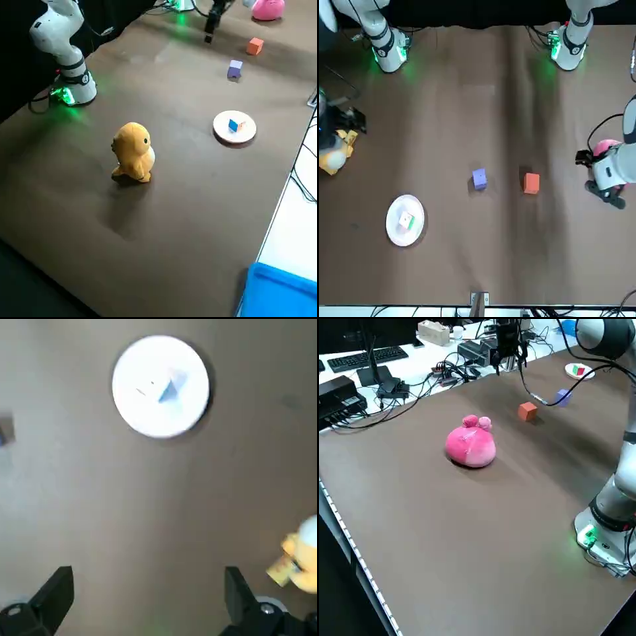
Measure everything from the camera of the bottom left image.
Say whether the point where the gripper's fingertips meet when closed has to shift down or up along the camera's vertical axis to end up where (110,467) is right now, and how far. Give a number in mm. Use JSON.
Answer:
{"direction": "up", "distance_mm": 76}

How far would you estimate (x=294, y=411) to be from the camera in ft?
1.62

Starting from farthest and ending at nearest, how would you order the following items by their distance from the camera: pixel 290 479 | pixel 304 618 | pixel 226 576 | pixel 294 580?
pixel 304 618
pixel 290 479
pixel 294 580
pixel 226 576

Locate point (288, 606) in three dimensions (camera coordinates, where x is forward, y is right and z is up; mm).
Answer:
(589, 308, -305)

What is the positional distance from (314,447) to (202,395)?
0.826ft

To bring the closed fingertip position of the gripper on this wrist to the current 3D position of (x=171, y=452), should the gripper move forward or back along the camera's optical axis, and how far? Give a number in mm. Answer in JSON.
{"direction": "forward", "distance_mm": 376}

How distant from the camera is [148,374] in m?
0.46

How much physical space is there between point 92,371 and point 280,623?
0.53 m

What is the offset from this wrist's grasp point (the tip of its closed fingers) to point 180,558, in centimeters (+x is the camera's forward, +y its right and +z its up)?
(42.7, 5.5, -13.2)

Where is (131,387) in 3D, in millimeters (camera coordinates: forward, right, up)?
(498, -53, 175)

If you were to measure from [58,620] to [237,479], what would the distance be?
468mm

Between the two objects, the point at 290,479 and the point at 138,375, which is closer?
the point at 138,375

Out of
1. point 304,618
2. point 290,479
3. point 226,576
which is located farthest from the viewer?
point 304,618

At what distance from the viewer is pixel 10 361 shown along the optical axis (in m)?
0.52

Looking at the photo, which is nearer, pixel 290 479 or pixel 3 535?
pixel 290 479

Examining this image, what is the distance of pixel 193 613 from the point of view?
2.008ft

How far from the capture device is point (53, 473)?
1.839 ft

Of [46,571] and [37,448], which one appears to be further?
[46,571]

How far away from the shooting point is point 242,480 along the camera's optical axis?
53.3cm

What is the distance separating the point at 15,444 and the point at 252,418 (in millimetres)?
499

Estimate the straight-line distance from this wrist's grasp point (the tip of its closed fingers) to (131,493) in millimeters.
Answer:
406

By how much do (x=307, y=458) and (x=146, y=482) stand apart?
33.5 centimetres

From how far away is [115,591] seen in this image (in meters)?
0.61

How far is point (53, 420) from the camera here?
53.5 cm

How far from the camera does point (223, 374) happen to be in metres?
0.49

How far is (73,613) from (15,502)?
30.8 cm

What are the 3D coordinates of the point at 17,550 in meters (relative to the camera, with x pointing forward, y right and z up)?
(0.610, -0.335, -0.175)
